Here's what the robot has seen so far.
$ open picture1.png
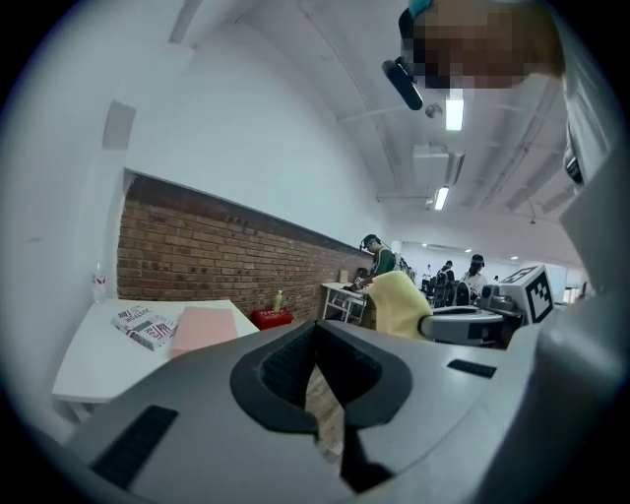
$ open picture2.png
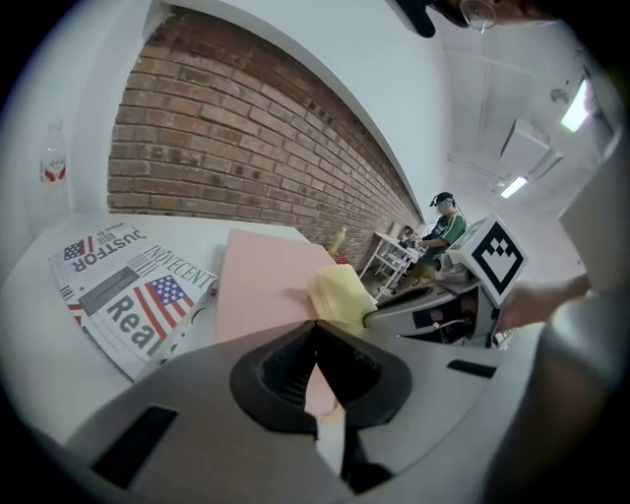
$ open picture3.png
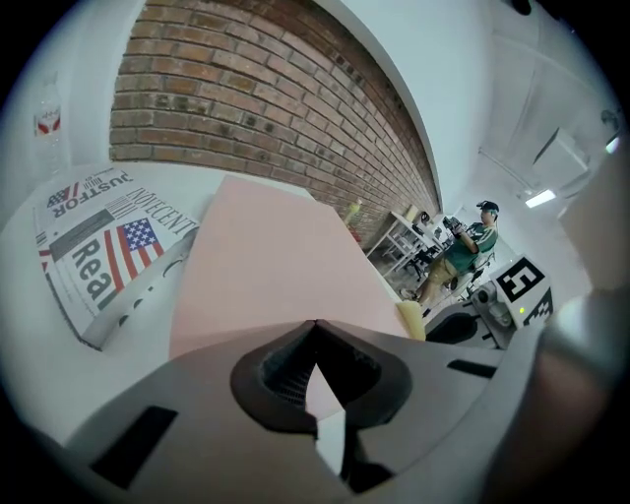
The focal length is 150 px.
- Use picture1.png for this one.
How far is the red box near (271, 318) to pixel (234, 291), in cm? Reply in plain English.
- It's about 39.7 cm.
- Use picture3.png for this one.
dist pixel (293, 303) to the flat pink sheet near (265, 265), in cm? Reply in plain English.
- They're about 4.5 cm apart.
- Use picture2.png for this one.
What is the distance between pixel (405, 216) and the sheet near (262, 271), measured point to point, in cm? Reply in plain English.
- ~278.7 cm
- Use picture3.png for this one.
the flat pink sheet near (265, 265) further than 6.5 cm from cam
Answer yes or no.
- Yes
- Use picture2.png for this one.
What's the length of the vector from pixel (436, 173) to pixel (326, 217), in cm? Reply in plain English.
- Just about 257.2 cm.
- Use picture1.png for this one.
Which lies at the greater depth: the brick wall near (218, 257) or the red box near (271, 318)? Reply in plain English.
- That would be the red box.
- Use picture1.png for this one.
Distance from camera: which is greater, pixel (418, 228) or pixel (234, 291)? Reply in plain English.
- Pixel (418, 228) is further.
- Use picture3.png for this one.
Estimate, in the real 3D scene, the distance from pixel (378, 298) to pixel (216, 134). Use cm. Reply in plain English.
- I get 66.8 cm.
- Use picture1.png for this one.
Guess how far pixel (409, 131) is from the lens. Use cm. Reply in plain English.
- I'd estimate 163.0 cm.
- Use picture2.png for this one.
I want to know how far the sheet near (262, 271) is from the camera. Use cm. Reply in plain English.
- Around 22.2 cm.
